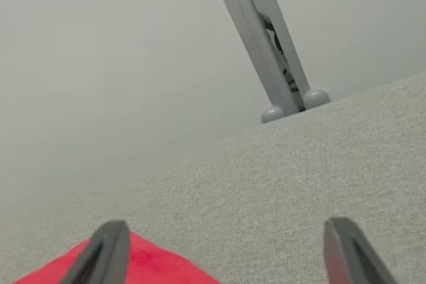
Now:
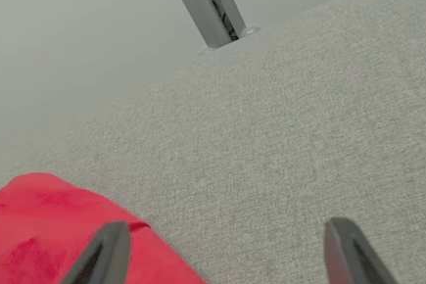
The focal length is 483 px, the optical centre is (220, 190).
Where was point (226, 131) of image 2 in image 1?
[304, 205]
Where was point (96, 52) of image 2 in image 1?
[165, 104]
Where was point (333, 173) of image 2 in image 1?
[413, 261]
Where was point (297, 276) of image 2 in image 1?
out of view
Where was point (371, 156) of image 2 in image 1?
out of view
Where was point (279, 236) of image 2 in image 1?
out of view
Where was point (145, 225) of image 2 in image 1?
out of view
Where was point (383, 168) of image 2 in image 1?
out of view
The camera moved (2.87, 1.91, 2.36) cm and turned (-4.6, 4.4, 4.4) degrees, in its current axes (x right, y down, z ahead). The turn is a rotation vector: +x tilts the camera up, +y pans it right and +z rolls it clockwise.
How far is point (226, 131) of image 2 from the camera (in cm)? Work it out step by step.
Same point in image 1: (304, 205)
Lens distortion: small
With the camera's turn undone = (304, 205) rotated by (4.6, -4.4, -4.4) degrees = (266, 161)
Disparity in x = 266 − 226 = 40 px
Pixels from centre = 266 − 220 = 46 px
Depth = (focal length × move right − pixels from centre × move ahead) ÷ disparity = (483 × 2.87 − 46 × 2.36) ÷ 40 = (1386.21 − 108.56) ÷ 40 = 1277.65 ÷ 40 = 31.9 cm
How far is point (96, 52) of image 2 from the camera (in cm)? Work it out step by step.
Same point in image 1: (165, 104)
Lens distortion: small
With the camera's turn undone = (165, 104) rotated by (4.6, -4.4, -4.4) degrees = (118, 68)
Disparity in x = 118 − 96 = 22 px
Pixels from centre = 118 − 220 = -102 px
Depth = (focal length × move right − pixels from centre × move ahead) ÷ disparity = (483 × 2.87 − (-102) × 2.36) ÷ 22 = (1386.21 − (-240.72)) ÷ 22 = 1626.93 ÷ 22 = 74.0 cm
